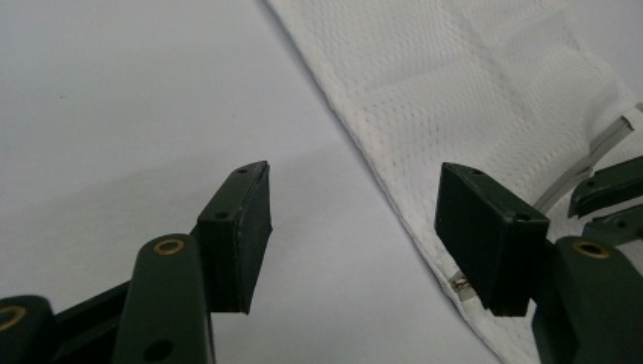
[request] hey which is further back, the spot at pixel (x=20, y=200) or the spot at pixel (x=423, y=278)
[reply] the spot at pixel (x=423, y=278)
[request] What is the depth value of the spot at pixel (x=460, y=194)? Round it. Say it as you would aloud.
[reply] ten centimetres
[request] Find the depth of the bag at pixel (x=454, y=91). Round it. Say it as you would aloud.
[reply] twenty-two centimetres
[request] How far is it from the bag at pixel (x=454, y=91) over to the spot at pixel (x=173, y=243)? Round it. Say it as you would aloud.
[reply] twenty centimetres
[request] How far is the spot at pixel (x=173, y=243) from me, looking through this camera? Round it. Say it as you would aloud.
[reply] seven centimetres
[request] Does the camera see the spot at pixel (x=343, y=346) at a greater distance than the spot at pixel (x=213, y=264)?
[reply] yes
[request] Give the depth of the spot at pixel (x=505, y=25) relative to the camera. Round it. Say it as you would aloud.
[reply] twenty-seven centimetres
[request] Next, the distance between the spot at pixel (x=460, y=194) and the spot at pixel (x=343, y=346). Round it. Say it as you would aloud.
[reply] eight centimetres
